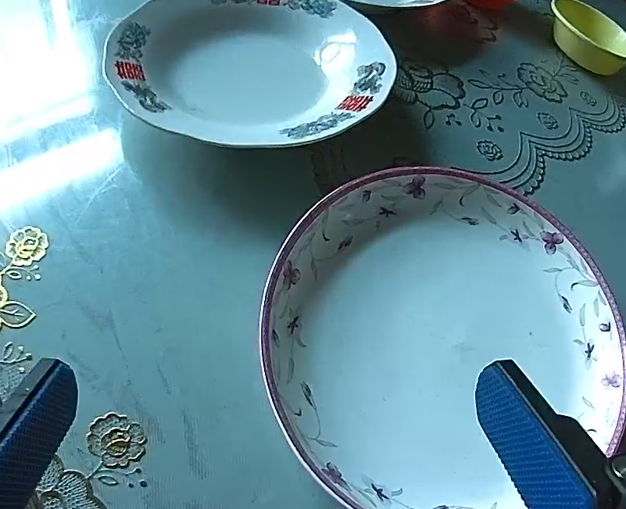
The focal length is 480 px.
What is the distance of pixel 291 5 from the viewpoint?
13.76 inches

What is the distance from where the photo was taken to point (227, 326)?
0.238 meters

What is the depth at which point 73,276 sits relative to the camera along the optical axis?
23.8 cm

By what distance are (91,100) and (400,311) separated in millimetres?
254

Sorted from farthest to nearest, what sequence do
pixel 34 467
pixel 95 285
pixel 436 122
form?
pixel 436 122
pixel 95 285
pixel 34 467

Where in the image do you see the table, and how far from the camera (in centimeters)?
(154, 253), 25.3 centimeters

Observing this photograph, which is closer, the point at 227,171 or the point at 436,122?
the point at 227,171

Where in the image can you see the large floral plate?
(443, 355)

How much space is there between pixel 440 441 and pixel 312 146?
197 mm

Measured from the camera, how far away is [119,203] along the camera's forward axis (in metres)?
0.266

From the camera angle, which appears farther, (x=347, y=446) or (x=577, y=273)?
(x=577, y=273)

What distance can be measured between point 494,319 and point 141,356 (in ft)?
0.612

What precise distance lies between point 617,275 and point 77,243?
1.153ft

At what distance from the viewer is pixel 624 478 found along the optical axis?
0.067 m

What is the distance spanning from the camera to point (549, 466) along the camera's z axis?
79 mm

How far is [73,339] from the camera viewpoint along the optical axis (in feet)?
0.721

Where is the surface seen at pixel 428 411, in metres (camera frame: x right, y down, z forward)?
(0.057, 0.076, 0.221)

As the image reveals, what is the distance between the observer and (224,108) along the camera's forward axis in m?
0.302

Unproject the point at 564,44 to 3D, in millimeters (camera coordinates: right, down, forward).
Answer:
(277, -219, 434)
